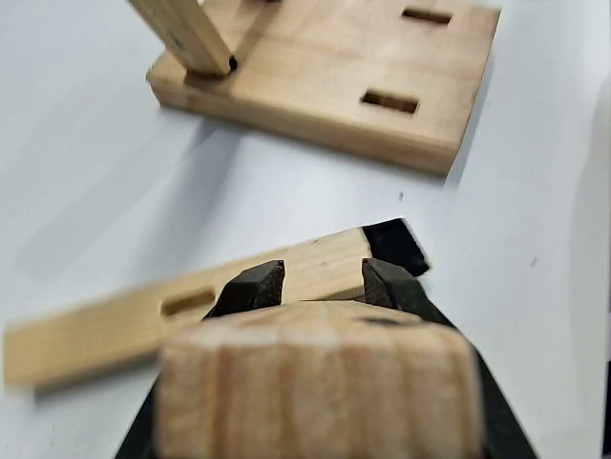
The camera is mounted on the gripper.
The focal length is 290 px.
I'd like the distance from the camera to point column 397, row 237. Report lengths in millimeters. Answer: 167 millimeters
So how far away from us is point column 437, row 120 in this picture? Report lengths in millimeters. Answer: 186 millimeters
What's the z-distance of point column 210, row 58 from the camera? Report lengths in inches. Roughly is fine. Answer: 8 inches
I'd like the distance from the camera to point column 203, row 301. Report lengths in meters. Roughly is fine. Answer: 0.16 meters
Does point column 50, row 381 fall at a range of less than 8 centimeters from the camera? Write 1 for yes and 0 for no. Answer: 0
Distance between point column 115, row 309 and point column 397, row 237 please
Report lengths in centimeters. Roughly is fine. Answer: 17 centimeters
